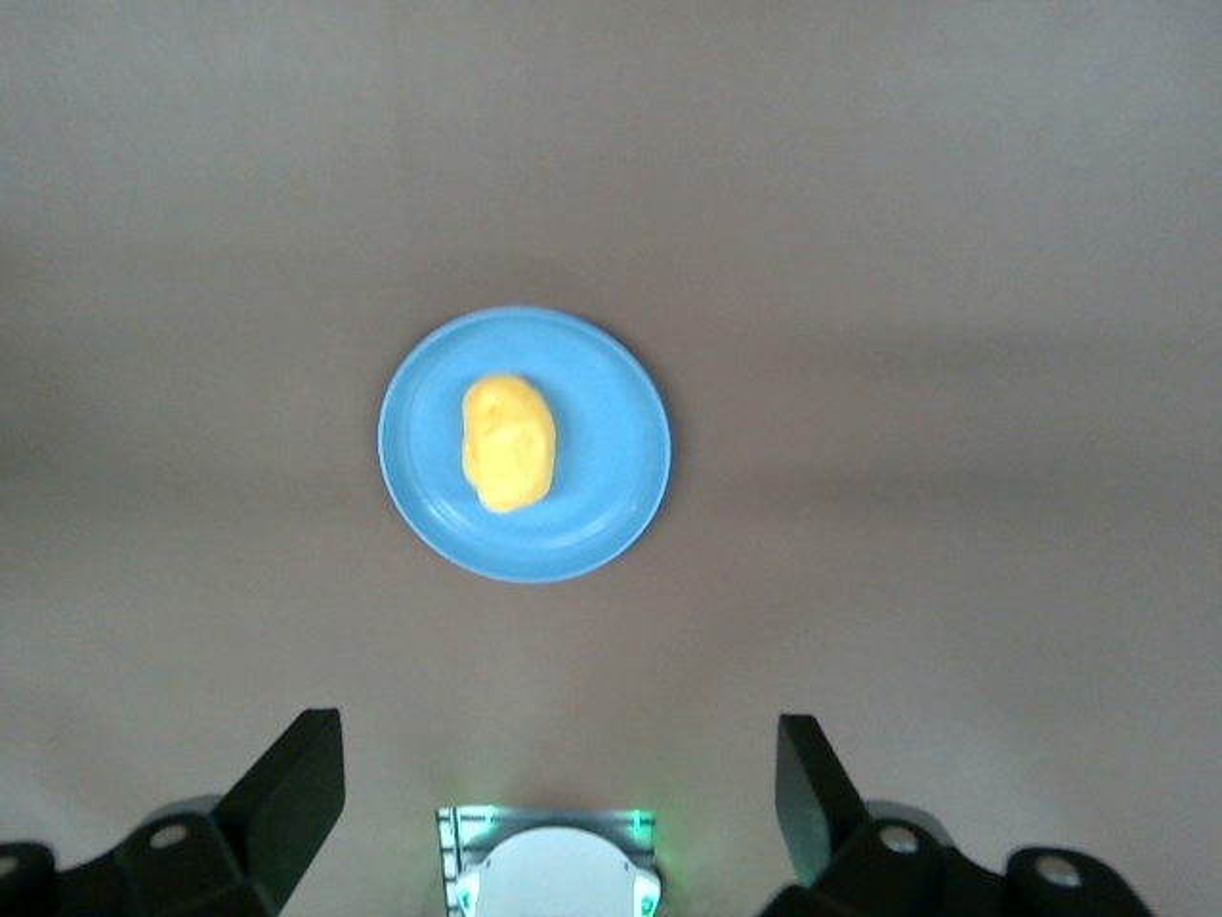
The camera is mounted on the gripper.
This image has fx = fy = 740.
Question: Kindly provide the distance between the potato at (508, 442) and the blue plate at (615, 480). Give it in m. Round it.
Answer: 0.09 metres

Question: What's the grasp width for the potato at (508, 442) (m)? Round it.
Answer: 0.06 metres

Question: From the image, estimate how long the potato at (508, 442) really is. Give it in m. Round it.
Answer: 0.09 metres

